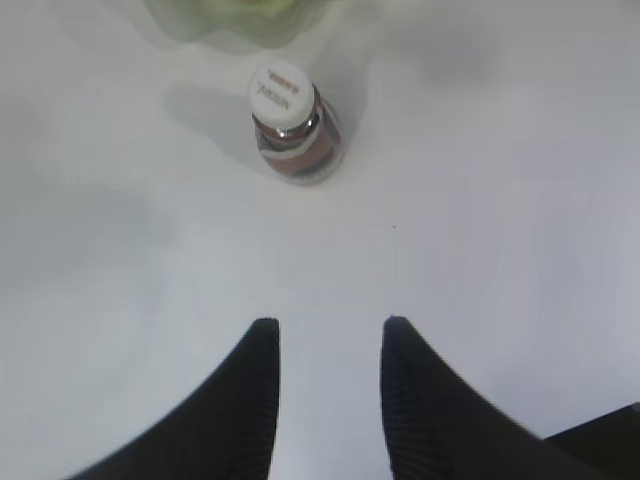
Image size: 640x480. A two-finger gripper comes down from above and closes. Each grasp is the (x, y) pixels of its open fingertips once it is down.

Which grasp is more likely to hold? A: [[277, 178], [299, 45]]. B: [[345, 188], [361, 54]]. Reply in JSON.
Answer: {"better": "A", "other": "misses"}

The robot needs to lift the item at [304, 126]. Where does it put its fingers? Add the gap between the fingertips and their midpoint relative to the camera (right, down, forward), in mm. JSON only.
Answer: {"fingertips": [[242, 145], [339, 100]], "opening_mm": 58, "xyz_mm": [-16, -54, 265]}

